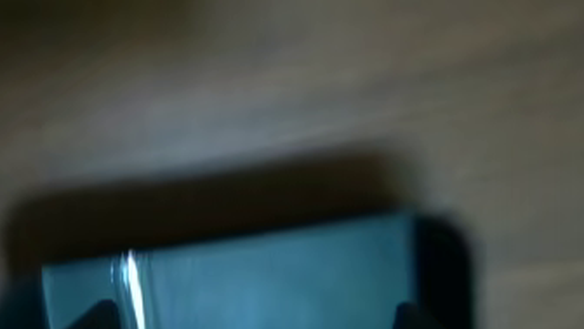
How far apart, point to point, are the tray at (265, 317) and the point at (185, 77) (inches)? 4.4 inches
Estimate how far from the lens the tray at (265, 317) is. I need it in inches. 10.0 inches
Could you estimate how far the point at (185, 77) is from the camera (inches)? 9.0 inches
From the camera, how far is the point at (423, 293) (inches)? 10.5 inches
Measure the point at (379, 242) to the point at (459, 28), straight line. I need it in inches. 4.0 inches
In this image, which is closer: the point at (459, 28) or the point at (13, 307)? The point at (13, 307)
distance from camera to the point at (379, 242) (inches)? 10.3 inches
The point at (527, 310) is how far from the camera (inches)? 11.4 inches
